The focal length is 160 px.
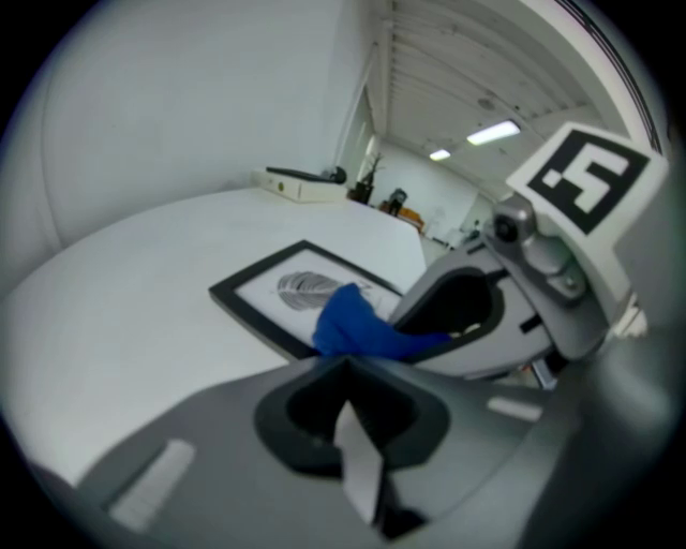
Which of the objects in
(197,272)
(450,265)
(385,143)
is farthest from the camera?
(385,143)

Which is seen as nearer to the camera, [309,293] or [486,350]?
[486,350]

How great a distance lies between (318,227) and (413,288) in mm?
253

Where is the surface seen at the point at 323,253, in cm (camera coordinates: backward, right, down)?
(-22.2, -2.8, -2.9)

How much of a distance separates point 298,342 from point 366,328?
51 mm

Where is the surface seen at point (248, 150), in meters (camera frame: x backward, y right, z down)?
(-0.483, -0.370, -0.480)

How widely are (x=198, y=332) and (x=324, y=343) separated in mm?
101

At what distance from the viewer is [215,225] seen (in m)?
0.227

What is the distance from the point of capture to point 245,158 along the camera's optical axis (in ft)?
1.618

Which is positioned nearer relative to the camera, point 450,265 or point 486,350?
point 486,350

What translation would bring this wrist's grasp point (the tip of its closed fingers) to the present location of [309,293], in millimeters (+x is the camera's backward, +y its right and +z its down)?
(-51, -43, -34)

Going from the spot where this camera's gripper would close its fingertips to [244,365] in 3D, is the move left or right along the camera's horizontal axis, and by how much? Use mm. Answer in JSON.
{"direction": "left", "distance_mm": 77}

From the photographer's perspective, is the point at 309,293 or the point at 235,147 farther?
the point at 235,147

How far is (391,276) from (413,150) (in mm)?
4768

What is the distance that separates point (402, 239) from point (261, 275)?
1.264 ft

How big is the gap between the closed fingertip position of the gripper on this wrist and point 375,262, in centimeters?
18.6

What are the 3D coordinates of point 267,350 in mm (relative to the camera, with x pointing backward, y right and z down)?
(-108, -57, 57)

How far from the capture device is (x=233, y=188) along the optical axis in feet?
1.666

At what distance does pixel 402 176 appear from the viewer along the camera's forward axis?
3.740 metres

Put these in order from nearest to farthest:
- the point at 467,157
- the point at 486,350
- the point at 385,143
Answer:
1. the point at 486,350
2. the point at 467,157
3. the point at 385,143

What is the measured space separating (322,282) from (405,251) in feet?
0.848

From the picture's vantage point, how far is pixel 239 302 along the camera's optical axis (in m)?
0.119

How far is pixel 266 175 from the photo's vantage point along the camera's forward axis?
1.507ft

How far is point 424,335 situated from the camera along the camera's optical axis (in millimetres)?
118

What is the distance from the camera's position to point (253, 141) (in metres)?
0.479

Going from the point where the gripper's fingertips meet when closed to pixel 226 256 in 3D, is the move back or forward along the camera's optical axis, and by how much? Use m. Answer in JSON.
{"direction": "forward", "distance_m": 0.066}

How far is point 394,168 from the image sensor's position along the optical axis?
3702mm
